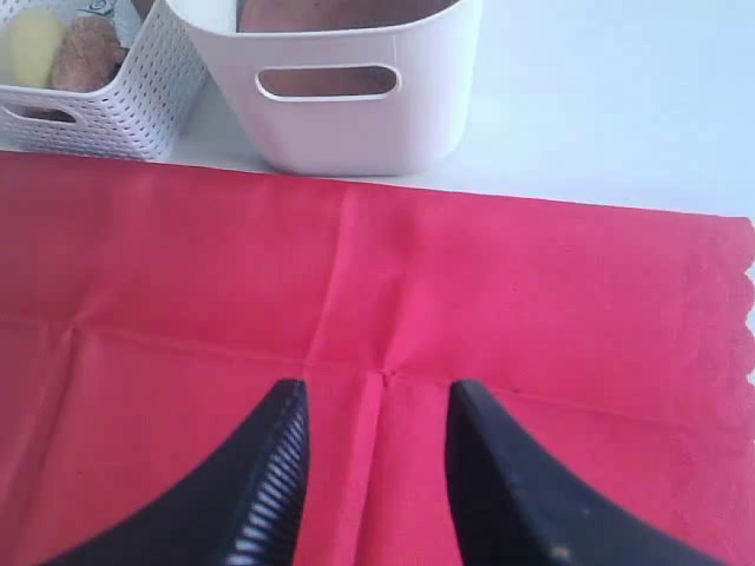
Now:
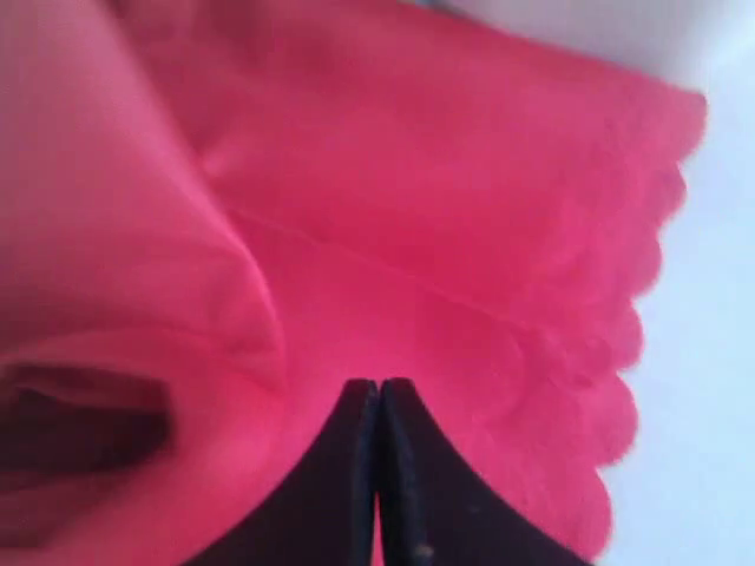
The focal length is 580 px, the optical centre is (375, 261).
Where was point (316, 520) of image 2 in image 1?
on the gripper
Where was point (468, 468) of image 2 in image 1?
on the gripper
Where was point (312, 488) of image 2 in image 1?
on the gripper
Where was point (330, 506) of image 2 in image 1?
on the gripper
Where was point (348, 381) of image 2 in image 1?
on the gripper
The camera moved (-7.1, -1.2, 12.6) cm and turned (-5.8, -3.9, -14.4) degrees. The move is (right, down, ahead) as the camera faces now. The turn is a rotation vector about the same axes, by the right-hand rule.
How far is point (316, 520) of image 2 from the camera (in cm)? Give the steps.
In image 1: it moves with the camera, so can't triangulate
Estimated depth ≈ 6.9 cm
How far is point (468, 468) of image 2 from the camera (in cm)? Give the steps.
In image 1: it moves with the camera, so can't triangulate
Estimated depth ≈ 8.4 cm
